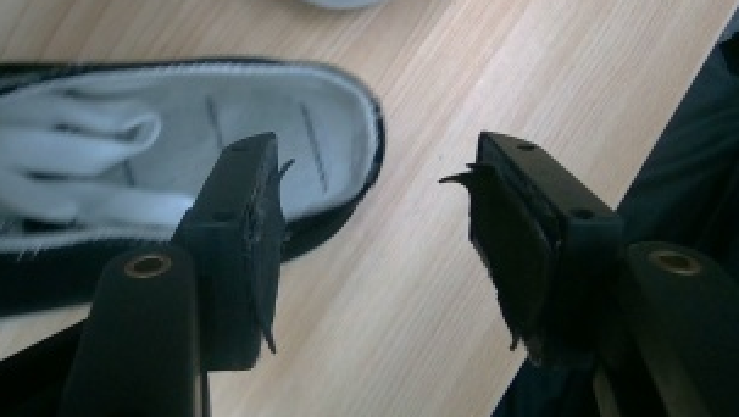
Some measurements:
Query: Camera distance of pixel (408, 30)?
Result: 20cm
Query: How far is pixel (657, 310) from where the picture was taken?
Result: 7cm
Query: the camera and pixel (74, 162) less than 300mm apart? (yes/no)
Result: yes
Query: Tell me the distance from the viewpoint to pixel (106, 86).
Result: 17cm
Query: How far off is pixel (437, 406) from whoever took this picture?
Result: 22cm
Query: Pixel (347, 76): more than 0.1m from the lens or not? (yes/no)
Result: yes
